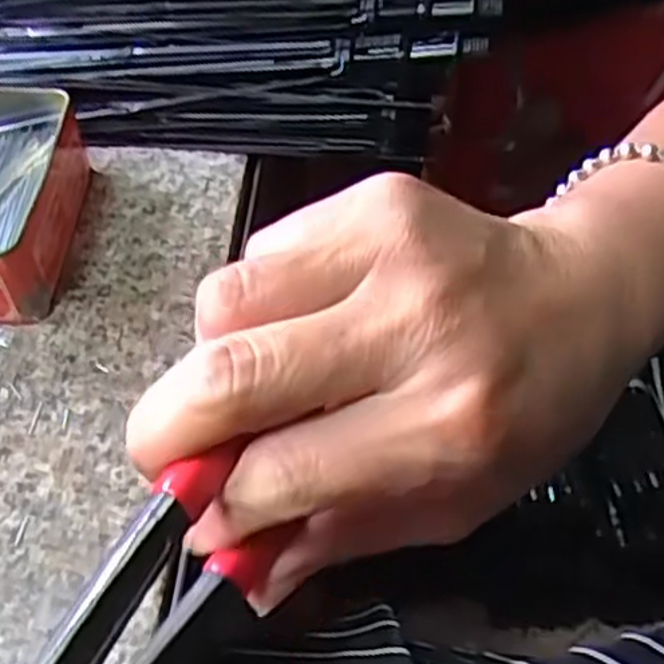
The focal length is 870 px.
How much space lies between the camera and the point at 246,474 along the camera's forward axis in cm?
17.9

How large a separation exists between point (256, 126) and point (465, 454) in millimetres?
325

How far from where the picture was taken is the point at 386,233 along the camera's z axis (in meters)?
0.193

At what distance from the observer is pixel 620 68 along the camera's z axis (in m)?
1.305

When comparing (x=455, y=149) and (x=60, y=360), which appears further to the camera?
(x=455, y=149)

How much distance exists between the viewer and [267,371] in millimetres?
170

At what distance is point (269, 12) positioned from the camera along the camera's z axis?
47.9 cm

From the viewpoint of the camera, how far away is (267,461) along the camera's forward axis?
177 millimetres

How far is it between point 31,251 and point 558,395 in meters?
0.276

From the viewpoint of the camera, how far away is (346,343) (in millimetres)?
176

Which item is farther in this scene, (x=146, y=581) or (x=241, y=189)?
(x=241, y=189)

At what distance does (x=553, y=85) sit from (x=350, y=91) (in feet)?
2.956

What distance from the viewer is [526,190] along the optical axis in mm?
1642

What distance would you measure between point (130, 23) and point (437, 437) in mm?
391

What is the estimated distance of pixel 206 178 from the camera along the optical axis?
18.33 inches

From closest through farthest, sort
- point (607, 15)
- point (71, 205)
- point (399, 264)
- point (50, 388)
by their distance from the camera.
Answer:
1. point (399, 264)
2. point (50, 388)
3. point (71, 205)
4. point (607, 15)

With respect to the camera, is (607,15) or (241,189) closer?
(241,189)

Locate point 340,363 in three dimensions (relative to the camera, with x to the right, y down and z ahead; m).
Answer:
(0.002, 0.006, 0.174)

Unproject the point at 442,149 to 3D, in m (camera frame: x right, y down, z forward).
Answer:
(0.169, -0.282, 1.380)

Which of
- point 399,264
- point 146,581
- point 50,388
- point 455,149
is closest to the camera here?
point 146,581

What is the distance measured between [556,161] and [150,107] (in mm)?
1202

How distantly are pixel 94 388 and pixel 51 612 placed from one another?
103 millimetres

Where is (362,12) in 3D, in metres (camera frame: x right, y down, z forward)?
(0.015, -0.170, 0.474)
